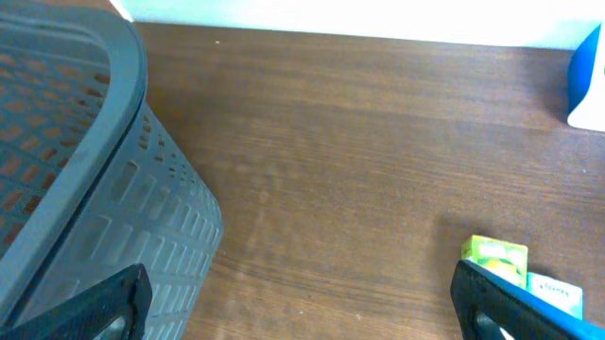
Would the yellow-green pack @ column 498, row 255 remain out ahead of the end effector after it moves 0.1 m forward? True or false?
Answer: true
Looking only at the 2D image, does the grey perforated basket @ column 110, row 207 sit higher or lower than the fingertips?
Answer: The grey perforated basket @ column 110, row 207 is higher in the 2D image.
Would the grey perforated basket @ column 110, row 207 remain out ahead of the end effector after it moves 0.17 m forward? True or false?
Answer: false
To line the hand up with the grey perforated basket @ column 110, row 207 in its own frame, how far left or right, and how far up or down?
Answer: It's 11.1 cm left and 2.4 cm down in the gripper's frame.
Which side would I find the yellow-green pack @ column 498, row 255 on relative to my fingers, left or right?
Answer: Right, I think.
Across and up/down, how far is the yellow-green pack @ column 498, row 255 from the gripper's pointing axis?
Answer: In the gripper frame, pointing the fingers straight at the yellow-green pack @ column 498, row 255 calls for a shift of 20.5 cm right and 14.8 cm down.
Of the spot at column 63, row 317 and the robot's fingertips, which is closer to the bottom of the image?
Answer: The spot at column 63, row 317 is closer to the bottom edge than the robot's fingertips.
